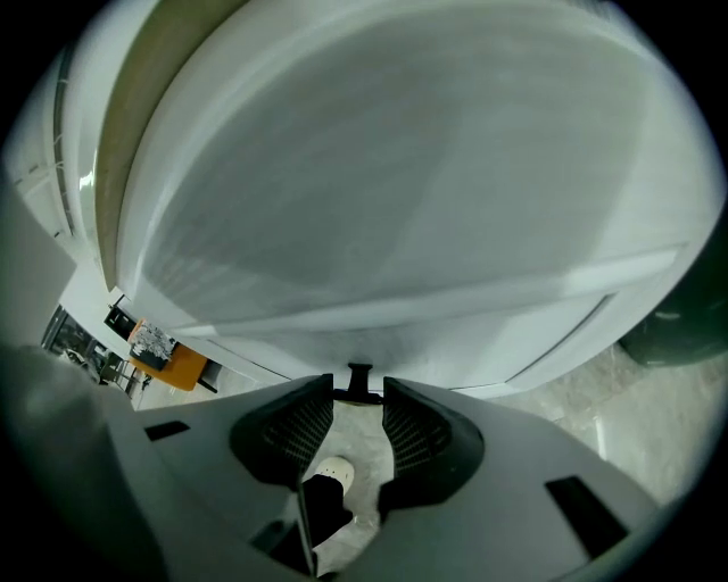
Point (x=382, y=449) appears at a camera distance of 42 centimetres.
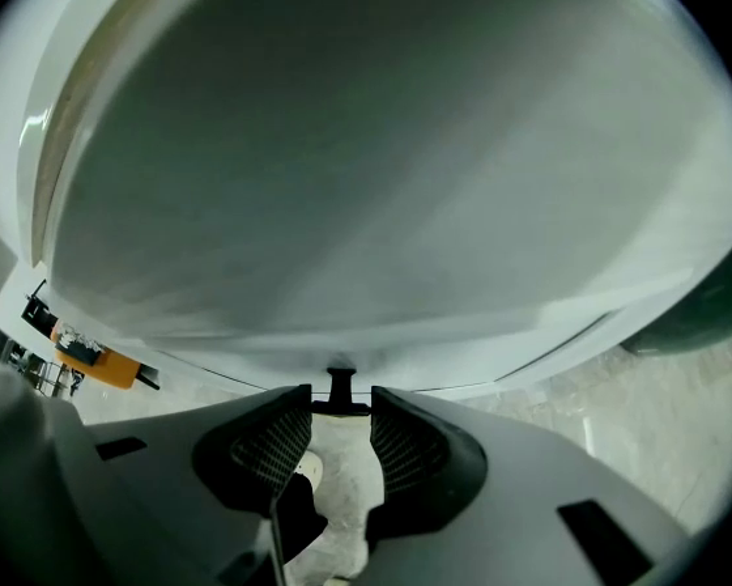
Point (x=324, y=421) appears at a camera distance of 51 centimetres.
